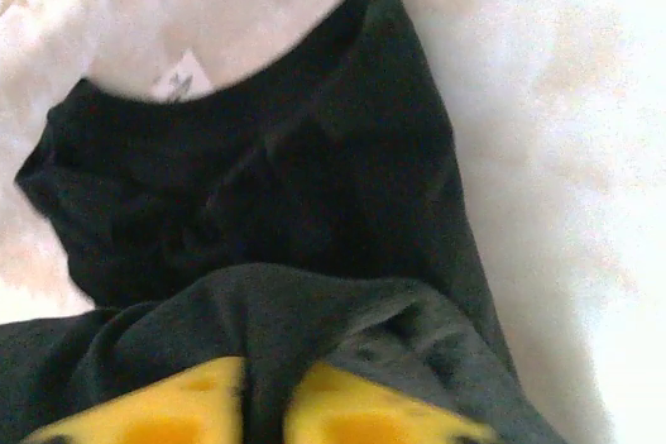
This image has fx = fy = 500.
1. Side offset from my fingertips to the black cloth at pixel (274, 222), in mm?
5 millimetres right.
